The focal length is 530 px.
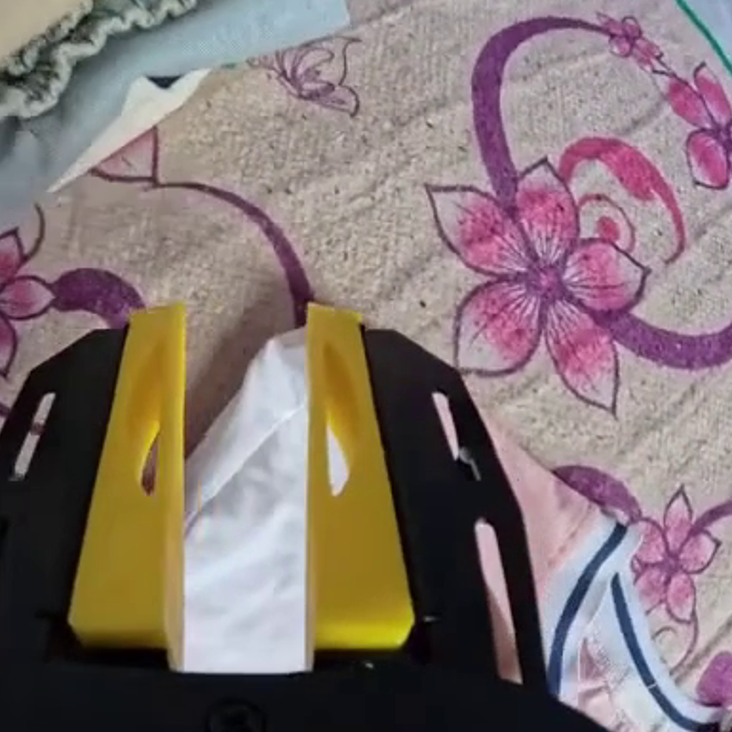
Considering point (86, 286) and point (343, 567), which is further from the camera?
point (86, 286)

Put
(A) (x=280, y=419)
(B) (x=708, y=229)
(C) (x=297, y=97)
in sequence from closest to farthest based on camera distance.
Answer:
(A) (x=280, y=419) < (C) (x=297, y=97) < (B) (x=708, y=229)

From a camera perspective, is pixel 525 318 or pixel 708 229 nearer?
pixel 525 318

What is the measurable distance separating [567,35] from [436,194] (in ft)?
0.595

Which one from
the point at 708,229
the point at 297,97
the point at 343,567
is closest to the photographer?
the point at 343,567

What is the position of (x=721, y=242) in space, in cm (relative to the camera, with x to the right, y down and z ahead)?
(24.3, -7.5, 31.9)

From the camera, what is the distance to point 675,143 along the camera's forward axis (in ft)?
1.069

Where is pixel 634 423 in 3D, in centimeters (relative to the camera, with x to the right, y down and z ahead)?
(14.7, 3.2, 27.8)

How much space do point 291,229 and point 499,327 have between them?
115 millimetres

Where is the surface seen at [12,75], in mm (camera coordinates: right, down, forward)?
(-129, -110, 151)

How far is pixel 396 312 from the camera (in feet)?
0.847

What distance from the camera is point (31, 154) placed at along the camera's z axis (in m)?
0.172

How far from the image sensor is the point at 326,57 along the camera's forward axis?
0.275 m

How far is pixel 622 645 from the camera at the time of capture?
253mm

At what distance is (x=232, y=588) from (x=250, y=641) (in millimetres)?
27

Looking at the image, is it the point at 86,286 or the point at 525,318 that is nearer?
the point at 86,286

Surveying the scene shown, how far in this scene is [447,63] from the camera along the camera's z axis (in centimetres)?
29.1

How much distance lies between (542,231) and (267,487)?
0.644 ft

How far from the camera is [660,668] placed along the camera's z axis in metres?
0.257

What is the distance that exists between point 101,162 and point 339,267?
0.137 meters

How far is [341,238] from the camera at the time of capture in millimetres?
260

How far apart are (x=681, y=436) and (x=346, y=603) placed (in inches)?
11.17

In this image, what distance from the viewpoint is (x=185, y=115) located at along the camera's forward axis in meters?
0.254
